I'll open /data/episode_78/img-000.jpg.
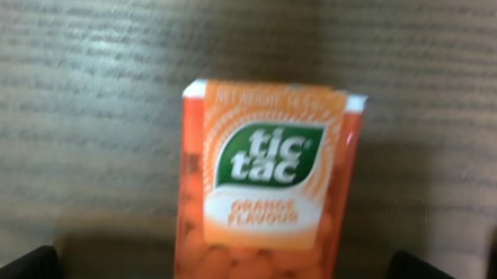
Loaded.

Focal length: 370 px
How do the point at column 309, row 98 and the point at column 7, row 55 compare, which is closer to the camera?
point at column 309, row 98
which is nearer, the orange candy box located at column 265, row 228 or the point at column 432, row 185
orange candy box located at column 265, row 228
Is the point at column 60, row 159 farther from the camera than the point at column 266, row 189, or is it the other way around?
point at column 60, row 159
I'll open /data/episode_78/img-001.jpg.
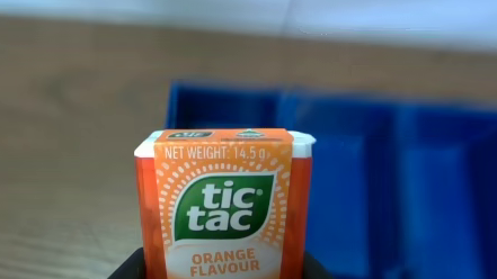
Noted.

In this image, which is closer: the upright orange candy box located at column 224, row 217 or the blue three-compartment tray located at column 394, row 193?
upright orange candy box
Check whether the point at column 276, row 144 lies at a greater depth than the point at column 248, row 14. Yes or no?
no
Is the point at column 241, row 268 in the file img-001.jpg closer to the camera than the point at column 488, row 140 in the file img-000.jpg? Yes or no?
yes
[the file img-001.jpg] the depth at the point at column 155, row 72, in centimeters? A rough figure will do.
41
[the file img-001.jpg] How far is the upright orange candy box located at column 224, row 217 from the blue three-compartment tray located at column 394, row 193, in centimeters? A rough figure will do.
27
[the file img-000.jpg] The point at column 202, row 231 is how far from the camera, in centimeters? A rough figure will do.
7
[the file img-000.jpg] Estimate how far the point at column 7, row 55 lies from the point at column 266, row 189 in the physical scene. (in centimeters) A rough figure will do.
7
